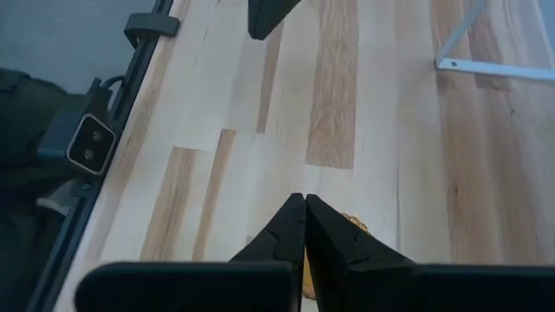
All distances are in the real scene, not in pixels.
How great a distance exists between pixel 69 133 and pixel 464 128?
36.1 cm

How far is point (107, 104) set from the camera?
10.42 inches

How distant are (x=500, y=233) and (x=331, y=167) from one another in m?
0.16

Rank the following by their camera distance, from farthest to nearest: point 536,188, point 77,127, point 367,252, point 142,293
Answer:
1. point 536,188
2. point 77,127
3. point 367,252
4. point 142,293

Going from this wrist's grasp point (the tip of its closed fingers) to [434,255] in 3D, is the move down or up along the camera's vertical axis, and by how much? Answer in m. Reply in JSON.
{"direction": "down", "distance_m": 0.065}

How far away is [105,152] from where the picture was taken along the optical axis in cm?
25.6

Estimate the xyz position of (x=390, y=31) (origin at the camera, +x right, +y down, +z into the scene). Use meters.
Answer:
(0.134, -0.151, 0.336)

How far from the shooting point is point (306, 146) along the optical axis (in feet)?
0.91

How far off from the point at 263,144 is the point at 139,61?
17.5cm

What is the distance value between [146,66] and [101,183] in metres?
0.14

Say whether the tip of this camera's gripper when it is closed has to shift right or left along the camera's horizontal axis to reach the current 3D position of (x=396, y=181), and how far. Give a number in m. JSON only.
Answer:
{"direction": "right", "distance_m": 0.100}

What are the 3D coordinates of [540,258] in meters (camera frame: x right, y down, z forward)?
(0.224, 0.087, 0.240)

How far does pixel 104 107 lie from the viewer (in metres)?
0.26

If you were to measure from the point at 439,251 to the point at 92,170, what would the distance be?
0.31m

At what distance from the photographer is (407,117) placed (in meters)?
0.29

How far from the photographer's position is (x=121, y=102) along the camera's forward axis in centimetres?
29.4

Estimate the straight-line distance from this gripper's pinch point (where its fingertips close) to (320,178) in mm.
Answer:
157

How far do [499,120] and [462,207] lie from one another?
110 millimetres

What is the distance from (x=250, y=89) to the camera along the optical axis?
0.30 meters

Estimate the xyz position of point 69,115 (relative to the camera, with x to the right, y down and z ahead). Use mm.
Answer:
(-169, -34, 226)

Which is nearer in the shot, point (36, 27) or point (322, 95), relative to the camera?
point (322, 95)

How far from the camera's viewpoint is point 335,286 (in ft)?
0.21

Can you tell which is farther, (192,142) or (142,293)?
(192,142)

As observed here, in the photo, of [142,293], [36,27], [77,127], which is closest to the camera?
[142,293]

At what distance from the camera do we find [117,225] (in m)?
0.24

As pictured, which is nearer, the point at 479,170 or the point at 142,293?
the point at 142,293

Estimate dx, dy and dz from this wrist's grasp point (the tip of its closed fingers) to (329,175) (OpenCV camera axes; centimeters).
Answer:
(3.8, -0.1, 15.6)
